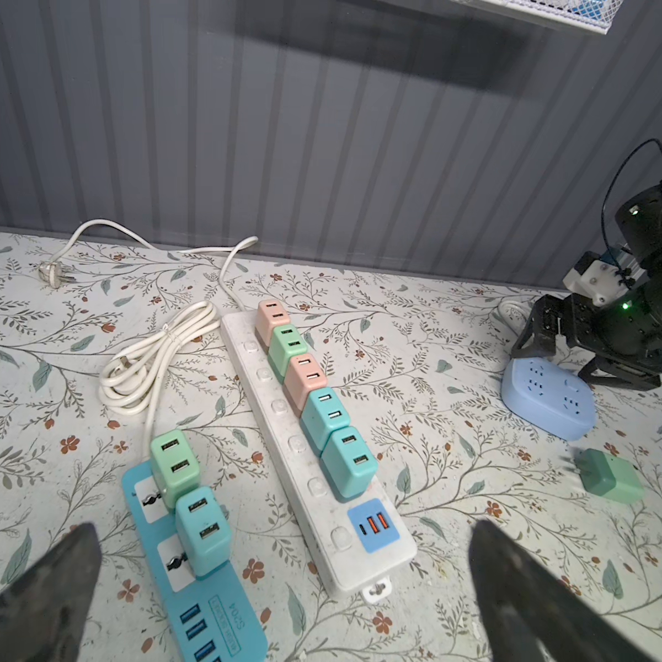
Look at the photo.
Input: How far past the fingertips, in the pointing direction, is the teal power strip at (x=211, y=619) (metres)? Return JSON.
Output: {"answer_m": 0.079}
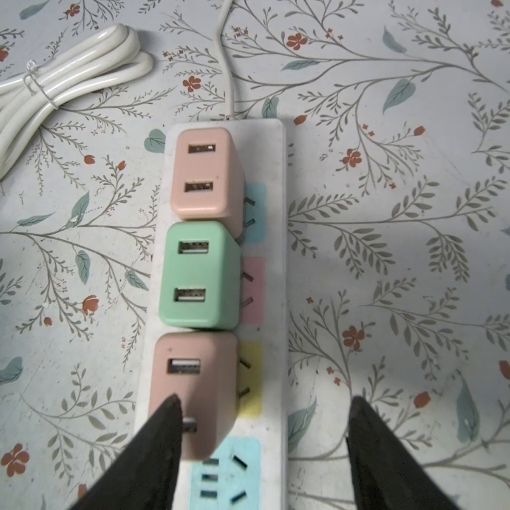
Input: How far past the fingertips, in the pointing direction, is the white power strip at (x=280, y=273) (metres)? Return JSON.
Output: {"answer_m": 0.073}
